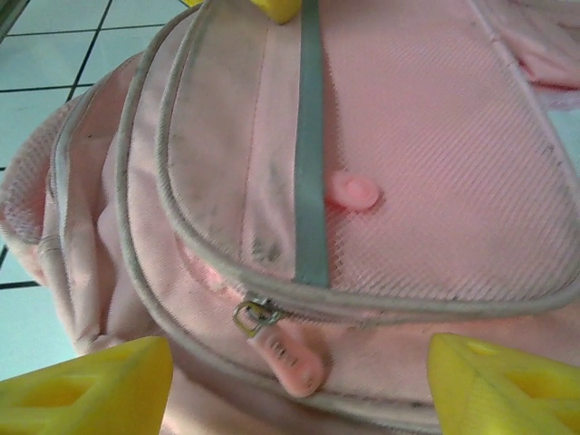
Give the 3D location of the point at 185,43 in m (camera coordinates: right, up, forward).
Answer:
(-0.051, 0.086, 0.172)

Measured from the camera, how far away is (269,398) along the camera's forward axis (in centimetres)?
11.7

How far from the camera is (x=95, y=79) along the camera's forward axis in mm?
333

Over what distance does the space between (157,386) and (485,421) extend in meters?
0.07

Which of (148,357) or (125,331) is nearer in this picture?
(148,357)

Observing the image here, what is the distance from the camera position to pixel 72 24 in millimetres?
392

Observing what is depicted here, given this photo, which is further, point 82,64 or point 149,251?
point 82,64

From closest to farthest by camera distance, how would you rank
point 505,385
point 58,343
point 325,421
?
point 505,385 < point 325,421 < point 58,343

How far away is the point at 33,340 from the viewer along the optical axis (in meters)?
0.20

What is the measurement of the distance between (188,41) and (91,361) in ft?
0.50

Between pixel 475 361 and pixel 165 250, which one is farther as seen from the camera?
pixel 165 250

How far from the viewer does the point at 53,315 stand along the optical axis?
0.663ft

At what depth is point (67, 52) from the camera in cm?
36.1

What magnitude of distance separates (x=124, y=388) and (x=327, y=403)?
65 mm

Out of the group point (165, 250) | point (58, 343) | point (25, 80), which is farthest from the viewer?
point (25, 80)

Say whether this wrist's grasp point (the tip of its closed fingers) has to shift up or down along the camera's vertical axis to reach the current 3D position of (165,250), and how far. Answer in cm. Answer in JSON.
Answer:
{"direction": "up", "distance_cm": 2.3}

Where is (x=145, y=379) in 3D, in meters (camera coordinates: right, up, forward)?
(-0.032, -0.035, 0.079)

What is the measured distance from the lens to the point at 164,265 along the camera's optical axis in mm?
134

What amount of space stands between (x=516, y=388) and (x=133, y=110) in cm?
17.5

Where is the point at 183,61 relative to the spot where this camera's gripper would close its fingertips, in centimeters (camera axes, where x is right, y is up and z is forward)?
(-5.2, 10.9, 7.3)

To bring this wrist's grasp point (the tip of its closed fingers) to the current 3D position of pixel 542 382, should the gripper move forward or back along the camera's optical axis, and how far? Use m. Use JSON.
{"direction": "back", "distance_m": 0.023}

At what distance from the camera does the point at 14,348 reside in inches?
7.58

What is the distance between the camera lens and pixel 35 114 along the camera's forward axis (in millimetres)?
307

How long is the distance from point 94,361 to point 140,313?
0.219 feet

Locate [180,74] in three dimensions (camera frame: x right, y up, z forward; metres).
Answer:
(-0.050, 0.067, 0.162)

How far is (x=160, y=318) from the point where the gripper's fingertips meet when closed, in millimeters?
57
